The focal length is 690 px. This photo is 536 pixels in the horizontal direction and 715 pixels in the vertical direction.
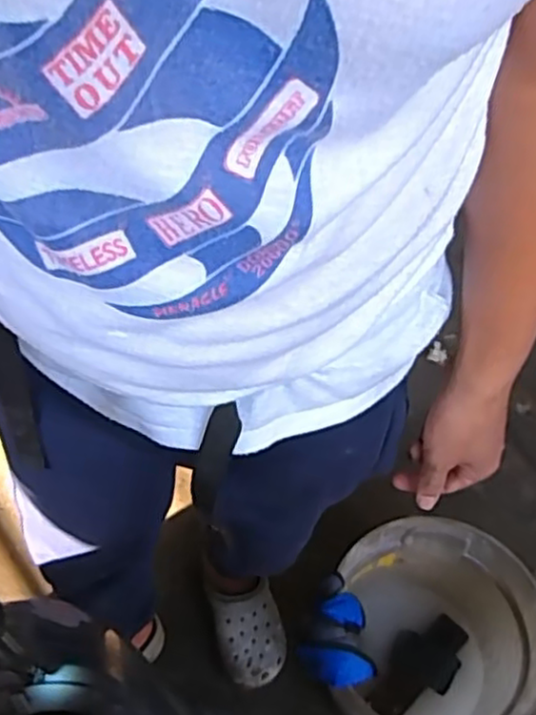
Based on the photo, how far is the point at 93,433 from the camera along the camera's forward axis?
0.59 metres

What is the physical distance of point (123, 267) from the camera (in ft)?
1.03

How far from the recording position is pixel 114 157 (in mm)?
260

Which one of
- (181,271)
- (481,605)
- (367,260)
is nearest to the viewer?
(181,271)

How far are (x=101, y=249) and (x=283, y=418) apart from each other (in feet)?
0.75

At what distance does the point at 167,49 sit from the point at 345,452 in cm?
38.9

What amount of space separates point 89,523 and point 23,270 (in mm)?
437

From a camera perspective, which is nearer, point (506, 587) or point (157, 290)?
point (157, 290)

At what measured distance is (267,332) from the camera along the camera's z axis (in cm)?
37.3

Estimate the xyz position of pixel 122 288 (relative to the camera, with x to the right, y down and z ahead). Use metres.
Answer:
(-0.067, -0.030, 0.321)

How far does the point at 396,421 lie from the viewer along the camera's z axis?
0.57 metres

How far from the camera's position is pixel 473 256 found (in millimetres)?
488

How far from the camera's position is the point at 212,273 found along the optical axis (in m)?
0.32

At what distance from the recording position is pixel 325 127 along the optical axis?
271 mm

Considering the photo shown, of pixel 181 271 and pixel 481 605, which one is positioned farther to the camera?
pixel 481 605

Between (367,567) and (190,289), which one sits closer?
(190,289)

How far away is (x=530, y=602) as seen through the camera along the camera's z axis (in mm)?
982

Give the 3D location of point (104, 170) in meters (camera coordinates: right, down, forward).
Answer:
(-0.062, -0.069, 0.268)

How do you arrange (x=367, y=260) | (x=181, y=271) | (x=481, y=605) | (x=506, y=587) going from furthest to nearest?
(x=481, y=605) → (x=506, y=587) → (x=367, y=260) → (x=181, y=271)

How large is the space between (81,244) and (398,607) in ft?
3.39

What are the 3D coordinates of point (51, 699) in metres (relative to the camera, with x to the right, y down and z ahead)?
(-0.149, 0.235, 0.449)

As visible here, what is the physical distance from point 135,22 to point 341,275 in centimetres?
17.0

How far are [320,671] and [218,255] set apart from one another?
0.74 m
